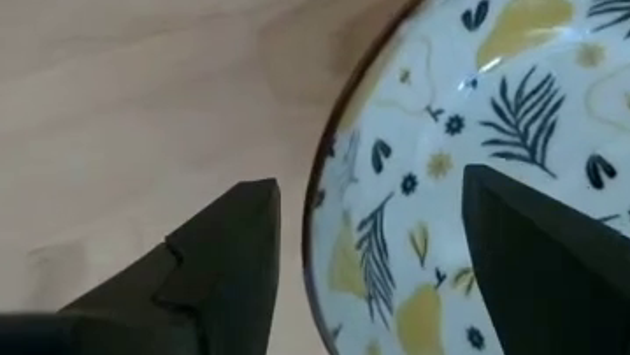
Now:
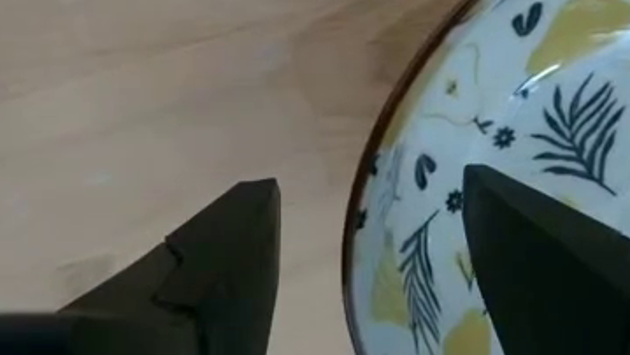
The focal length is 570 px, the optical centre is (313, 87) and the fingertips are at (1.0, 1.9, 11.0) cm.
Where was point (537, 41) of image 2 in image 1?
[485, 35]
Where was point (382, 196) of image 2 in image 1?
[339, 177]
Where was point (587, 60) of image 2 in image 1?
[529, 53]
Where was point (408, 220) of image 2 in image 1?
[364, 201]
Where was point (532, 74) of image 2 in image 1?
[480, 66]
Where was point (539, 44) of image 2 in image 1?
[487, 38]
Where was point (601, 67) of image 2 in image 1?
[543, 59]
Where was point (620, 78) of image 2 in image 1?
[560, 69]
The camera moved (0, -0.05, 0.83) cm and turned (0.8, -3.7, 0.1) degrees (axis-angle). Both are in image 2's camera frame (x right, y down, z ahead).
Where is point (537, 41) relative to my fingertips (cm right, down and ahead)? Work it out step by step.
Same point in image 1: (485, 35)
Lens distortion: small, but the shift is too small to rely on once the turn is undone
Depth by eye: about 12.5 cm
Right of the camera = (x - centre x) * depth / focal length = (537 - 313) * 12.5 / 570 = 4.9 cm
Down from the camera = (y - centre y) * depth / focal length = (41 - 87) * 12.5 / 570 = -1.0 cm
From the fingertips = (right, down, depth) - fingertips = (4.9, -1.0, 12.5) - (1.0, 1.9, 11.0) = (3.9, -2.9, 1.5) cm
Between the fingers? no
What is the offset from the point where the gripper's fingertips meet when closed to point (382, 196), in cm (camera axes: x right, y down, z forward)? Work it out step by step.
Same point in image 1: (339, 177)
Lens distortion: small
With the camera's turn undone = (339, 177) rotated by (-0.8, 3.7, -0.1) degrees = (376, 186)
Disparity in y = 186 - 196 = -10 px
Pixels from centre = 186 - 87 = 99 px
Depth = (focal length * move down - pixels from centre * move ahead) / disparity = (570 * (-0.05) - 99 * 0.83) / (-10) = (-28.5 - 82.17) / (-10) = -110.67 / (-10) = 11.1 cm
Right of the camera = (x - centre x) * depth / focal length = (382 - 313) * 11.1 / 570 = 1.3 cm
Down from the camera = (y - centre y) * depth / focal length = (196 - 87) * 11.1 / 570 = 2.1 cm
From the fingertips = (right, down, depth) - fingertips = (1.3, 2.1, 11.1) - (1.0, 1.9, 11.0) = (0.3, 0.2, 0.1) cm
Between the fingers? yes
